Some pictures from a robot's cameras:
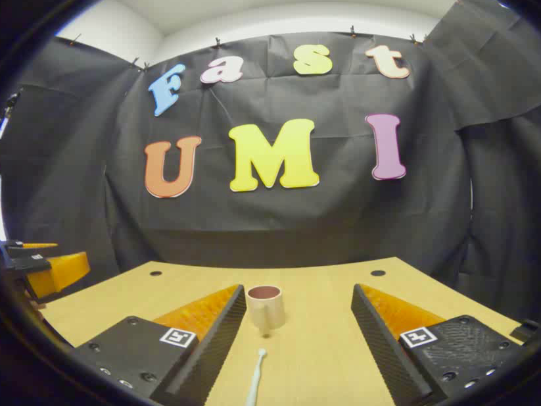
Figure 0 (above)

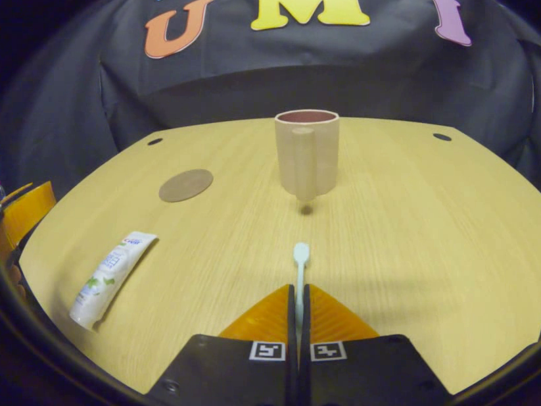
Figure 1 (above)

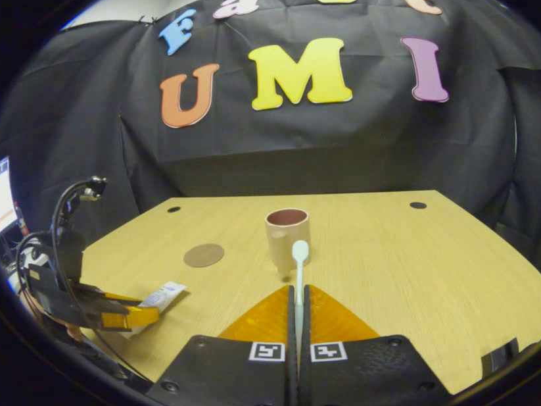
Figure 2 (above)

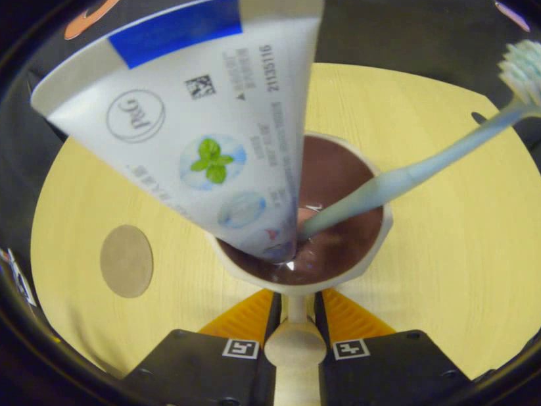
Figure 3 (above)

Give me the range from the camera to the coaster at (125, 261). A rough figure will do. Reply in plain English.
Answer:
Approximately 18 cm.
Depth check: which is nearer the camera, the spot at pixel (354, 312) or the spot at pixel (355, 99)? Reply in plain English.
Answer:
the spot at pixel (354, 312)
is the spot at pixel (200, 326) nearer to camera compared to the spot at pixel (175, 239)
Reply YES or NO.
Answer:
YES.
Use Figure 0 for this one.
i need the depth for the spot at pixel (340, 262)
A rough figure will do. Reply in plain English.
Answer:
Around 76 cm.
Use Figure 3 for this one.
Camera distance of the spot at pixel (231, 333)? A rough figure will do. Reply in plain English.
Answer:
It's 8 cm away.
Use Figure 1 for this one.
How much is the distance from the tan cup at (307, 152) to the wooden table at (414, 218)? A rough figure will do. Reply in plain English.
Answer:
They're about 14 cm apart.
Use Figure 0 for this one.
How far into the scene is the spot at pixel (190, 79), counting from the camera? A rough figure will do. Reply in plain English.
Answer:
It's about 88 cm away.
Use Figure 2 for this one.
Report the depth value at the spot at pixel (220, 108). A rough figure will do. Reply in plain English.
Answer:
72 cm or so.
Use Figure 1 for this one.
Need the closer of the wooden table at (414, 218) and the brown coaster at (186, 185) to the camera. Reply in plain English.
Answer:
The nearer one is the wooden table.
